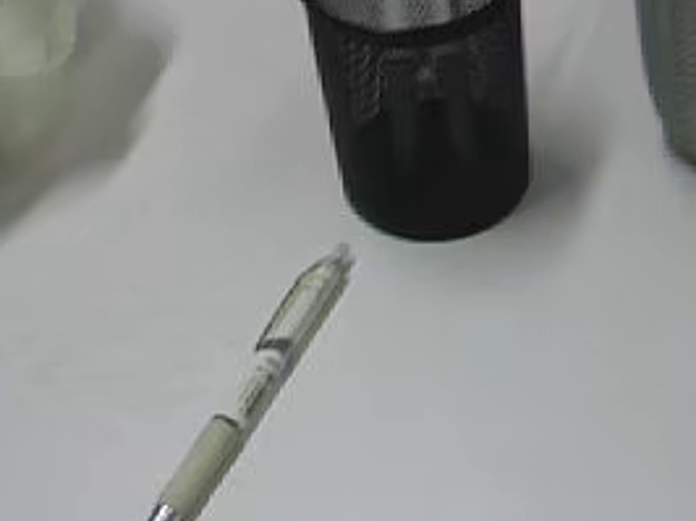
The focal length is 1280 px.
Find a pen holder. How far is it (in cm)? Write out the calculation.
Pixel: (422, 53)
Edge pixels: (321, 76), (525, 68)
Span in pixels = √((525 - 321)² + (76 - 68)²) = 204 px
Physical span ≈ 7.1 cm
Distance from the camera = focal length × physical span / span in pixels = 1280 × 7.1 / 204 = 44.5 cm
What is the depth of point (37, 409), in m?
0.44
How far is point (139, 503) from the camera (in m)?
0.42
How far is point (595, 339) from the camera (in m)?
0.45
